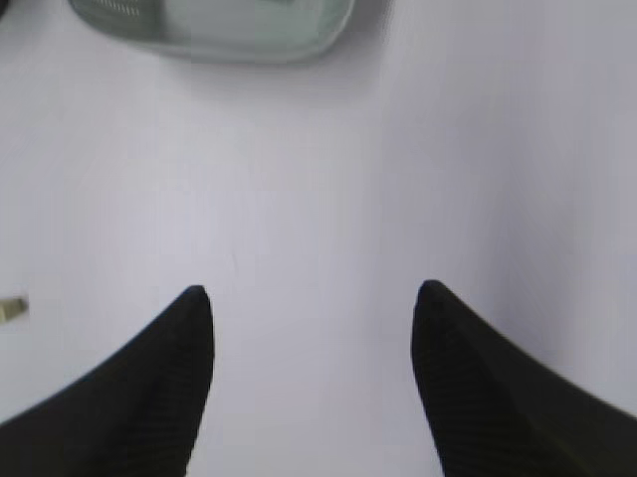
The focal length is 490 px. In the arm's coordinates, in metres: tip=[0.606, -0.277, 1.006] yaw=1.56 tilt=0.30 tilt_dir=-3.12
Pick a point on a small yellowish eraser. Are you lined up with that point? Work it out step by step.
Small yellowish eraser: pixel (12, 307)
Where the gripper would land: (313, 216)
Offset right in the image ≈ -0.206 m
Offset up in the image ≈ -0.060 m
Image right, in the arm's axes = (cos(yaw), sin(yaw)) = (cos(1.56), sin(1.56)) = (0.011, 1.000)
Image up, in the arm's axes = (-sin(yaw), cos(yaw)) = (-1.000, 0.011)
Move = offset right × image right + offset up × image up = -0.206 × (0.011, 1.000) + (-0.060) × (-1.000, 0.011) = (0.058, -0.207) m
Target = tip + move = (0.606, -0.277) + (0.058, -0.207) = (0.664, -0.484) m
Length of the move = √(0.058² + (-0.207)²) = 0.215 m
Lined up (within 0.02 m)? 0.215 ≥ 0.02, so no
